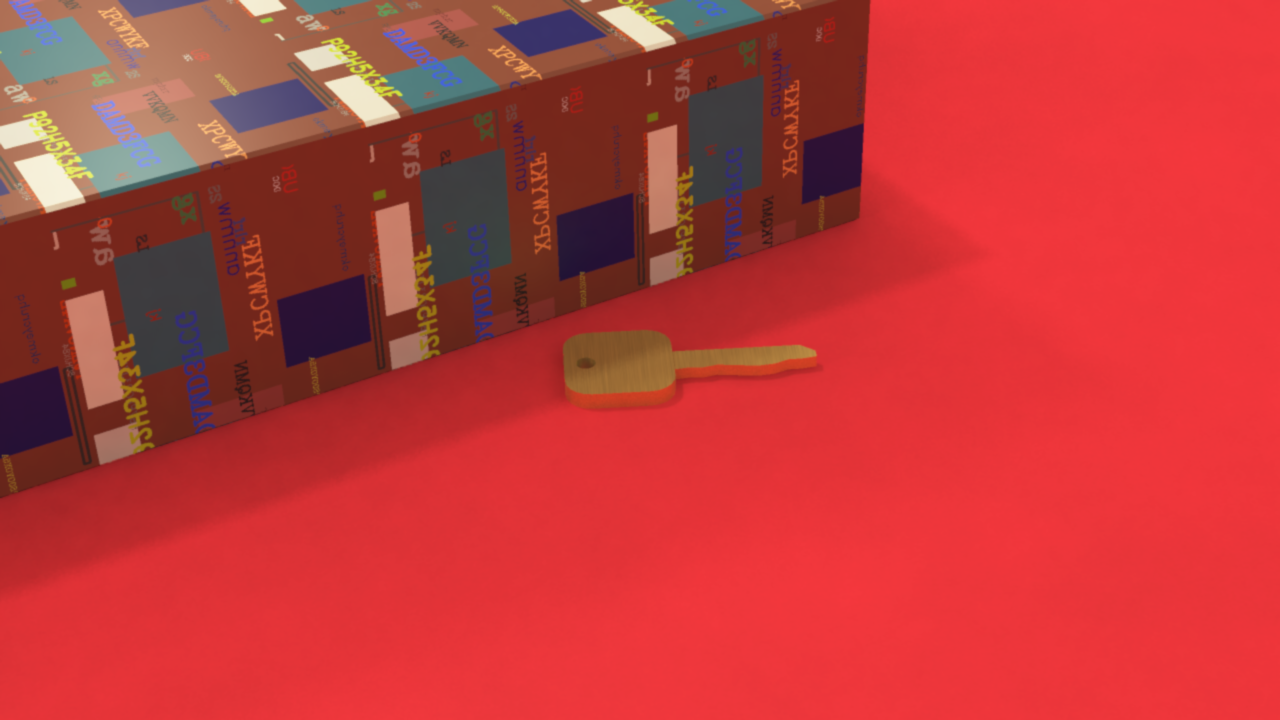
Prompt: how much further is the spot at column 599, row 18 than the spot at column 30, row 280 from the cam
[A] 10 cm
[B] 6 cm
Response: [B]

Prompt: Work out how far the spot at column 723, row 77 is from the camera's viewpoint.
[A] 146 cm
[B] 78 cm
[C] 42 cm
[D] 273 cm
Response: [C]

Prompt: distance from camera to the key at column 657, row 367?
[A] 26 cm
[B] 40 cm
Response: [B]

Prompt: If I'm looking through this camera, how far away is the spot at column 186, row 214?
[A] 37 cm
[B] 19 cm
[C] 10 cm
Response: [A]

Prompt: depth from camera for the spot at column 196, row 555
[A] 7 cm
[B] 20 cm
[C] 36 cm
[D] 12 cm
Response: [C]

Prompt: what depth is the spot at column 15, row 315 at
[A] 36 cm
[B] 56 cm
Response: [A]

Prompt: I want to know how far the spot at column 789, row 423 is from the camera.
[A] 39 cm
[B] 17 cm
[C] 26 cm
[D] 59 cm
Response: [A]

